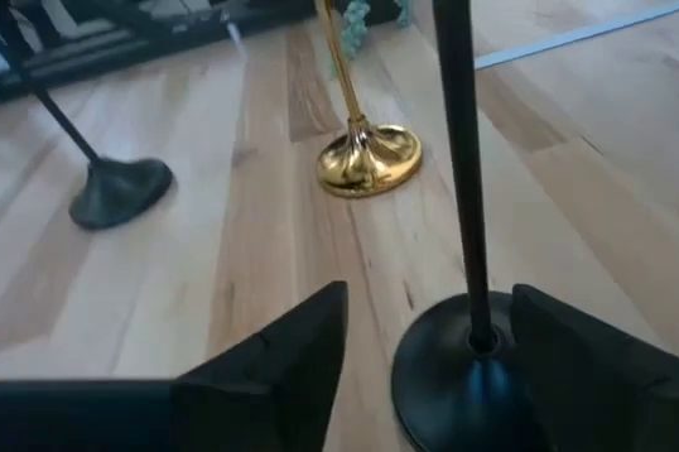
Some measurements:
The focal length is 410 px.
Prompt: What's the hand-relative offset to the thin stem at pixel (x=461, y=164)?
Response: Right 0.2 centimetres, up 4.0 centimetres and back 1.9 centimetres

